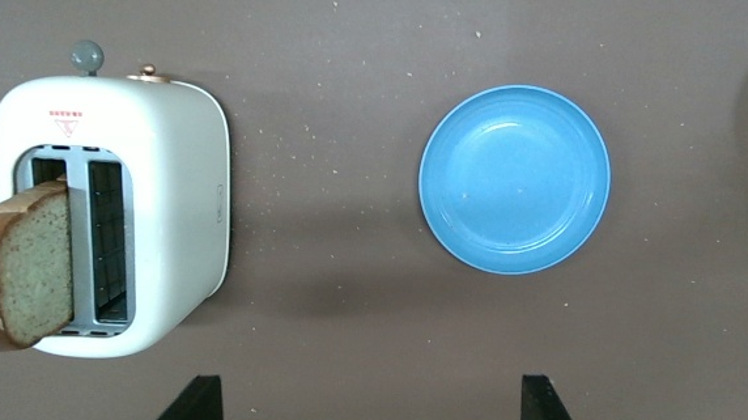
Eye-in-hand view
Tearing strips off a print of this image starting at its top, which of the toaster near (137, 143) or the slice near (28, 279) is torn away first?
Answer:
the toaster
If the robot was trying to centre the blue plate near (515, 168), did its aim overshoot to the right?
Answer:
no
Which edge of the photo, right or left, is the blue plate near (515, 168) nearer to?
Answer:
right
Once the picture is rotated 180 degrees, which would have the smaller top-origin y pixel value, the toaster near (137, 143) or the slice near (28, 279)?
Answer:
the slice
